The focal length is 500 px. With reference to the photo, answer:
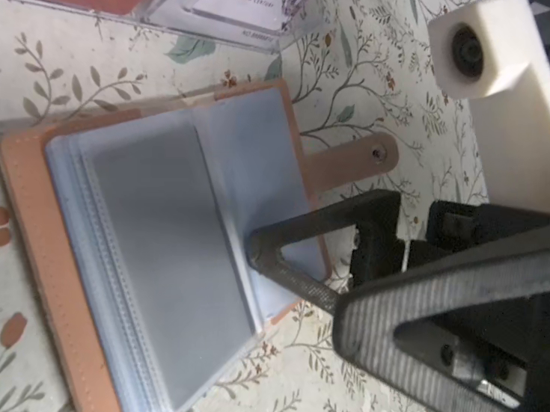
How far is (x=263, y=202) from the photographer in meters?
0.235

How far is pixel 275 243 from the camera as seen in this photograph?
22.3cm

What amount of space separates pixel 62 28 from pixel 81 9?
11 mm

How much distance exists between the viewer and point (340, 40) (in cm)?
34.2

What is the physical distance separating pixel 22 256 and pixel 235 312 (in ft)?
0.284

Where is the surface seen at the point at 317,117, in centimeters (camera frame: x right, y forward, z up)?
(2.4, 30.3, 5.0)

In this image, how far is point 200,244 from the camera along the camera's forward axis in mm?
194

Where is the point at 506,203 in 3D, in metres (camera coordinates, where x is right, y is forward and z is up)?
(0.091, 0.208, 0.001)

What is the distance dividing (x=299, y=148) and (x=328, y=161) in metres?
0.025

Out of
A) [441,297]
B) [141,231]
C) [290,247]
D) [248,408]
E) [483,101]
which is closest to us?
[441,297]

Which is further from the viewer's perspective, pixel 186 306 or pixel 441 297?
pixel 186 306

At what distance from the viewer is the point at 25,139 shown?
147mm

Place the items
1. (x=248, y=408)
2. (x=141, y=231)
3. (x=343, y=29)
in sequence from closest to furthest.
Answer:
(x=141, y=231), (x=248, y=408), (x=343, y=29)

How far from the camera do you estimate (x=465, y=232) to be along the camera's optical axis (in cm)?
22.6

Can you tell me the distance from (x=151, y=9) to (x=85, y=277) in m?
0.100

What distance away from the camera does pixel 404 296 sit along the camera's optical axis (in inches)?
5.22

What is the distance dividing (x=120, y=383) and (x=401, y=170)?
0.283 metres

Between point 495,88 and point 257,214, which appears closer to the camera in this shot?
point 495,88

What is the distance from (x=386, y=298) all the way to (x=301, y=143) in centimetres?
15.5

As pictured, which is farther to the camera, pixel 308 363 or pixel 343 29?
pixel 343 29

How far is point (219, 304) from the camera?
0.199 m

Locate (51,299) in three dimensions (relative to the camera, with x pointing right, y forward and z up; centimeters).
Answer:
(-6.8, 14.9, -2.6)

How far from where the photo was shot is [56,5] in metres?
0.167
